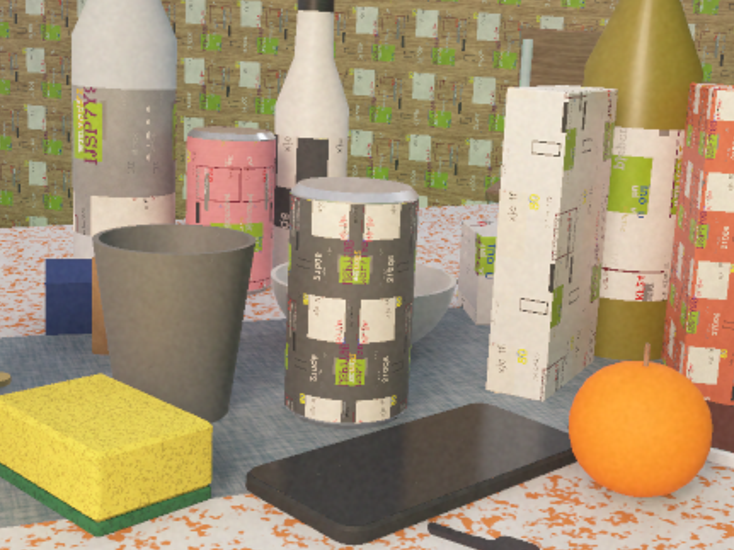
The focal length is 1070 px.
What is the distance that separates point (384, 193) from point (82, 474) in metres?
0.196

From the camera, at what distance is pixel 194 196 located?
2.625ft

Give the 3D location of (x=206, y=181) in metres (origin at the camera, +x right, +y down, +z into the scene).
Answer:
(-0.117, -0.069, 0.791)

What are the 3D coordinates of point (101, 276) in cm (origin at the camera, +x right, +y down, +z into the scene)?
(-13.0, 0.1, 53.2)

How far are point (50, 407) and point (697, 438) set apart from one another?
0.913 feet

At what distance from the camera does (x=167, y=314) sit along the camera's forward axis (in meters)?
0.519

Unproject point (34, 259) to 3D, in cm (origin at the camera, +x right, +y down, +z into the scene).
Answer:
(-27.5, -1.3, 90.5)

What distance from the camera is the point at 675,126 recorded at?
65.8 centimetres

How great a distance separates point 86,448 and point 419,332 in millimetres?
280

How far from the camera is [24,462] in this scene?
0.459m

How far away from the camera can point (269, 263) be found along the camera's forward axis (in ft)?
2.711

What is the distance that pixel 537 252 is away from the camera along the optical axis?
588mm

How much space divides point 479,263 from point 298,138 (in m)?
0.198

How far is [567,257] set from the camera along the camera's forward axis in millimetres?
602

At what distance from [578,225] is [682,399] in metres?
0.173

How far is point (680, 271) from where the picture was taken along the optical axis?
0.640 metres

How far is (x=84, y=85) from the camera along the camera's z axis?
0.787 metres
